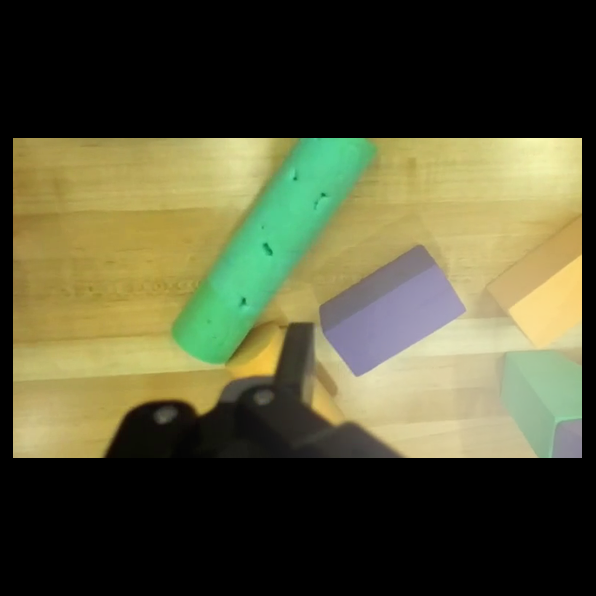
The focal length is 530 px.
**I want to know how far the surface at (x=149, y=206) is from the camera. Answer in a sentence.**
The distance between the camera and the surface at (x=149, y=206) comes out to 31.1 cm.

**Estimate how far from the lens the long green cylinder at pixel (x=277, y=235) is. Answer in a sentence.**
The long green cylinder at pixel (x=277, y=235) lies at roughly 27.8 cm from the camera.

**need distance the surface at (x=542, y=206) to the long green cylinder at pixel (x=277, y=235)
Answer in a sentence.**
The long green cylinder at pixel (x=277, y=235) lies at a distance from the surface at (x=542, y=206) of about 16.3 cm.

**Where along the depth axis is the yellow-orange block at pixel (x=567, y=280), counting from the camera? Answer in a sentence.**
From the viewpoint of this photo, the yellow-orange block at pixel (x=567, y=280) is 28.4 cm away.

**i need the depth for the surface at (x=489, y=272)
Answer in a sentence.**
The depth of the surface at (x=489, y=272) is 32.4 cm.

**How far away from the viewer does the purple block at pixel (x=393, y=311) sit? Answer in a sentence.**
The estimated depth of the purple block at pixel (x=393, y=311) from the camera is 29.1 cm.

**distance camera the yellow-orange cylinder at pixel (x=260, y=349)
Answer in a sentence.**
The yellow-orange cylinder at pixel (x=260, y=349) appears at a camera distance of 30.9 cm.

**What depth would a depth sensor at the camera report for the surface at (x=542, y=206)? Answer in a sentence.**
The distance between the camera and the surface at (x=542, y=206) comes out to 30.8 cm.

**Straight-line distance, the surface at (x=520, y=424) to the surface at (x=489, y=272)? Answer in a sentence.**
Measured point to point, the surface at (x=520, y=424) and the surface at (x=489, y=272) are 9.8 cm apart.

